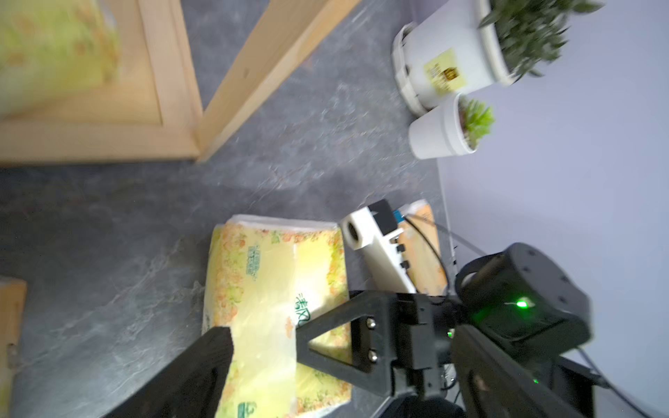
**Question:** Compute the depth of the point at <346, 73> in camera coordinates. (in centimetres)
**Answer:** 32.6 centimetres

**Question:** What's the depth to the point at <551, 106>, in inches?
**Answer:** 15.9 inches

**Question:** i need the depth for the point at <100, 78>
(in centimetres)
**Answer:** 13.4 centimetres

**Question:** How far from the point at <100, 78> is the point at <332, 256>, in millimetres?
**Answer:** 177 millimetres

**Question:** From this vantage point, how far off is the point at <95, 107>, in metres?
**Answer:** 0.138 metres

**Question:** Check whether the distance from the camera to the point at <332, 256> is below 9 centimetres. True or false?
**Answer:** false

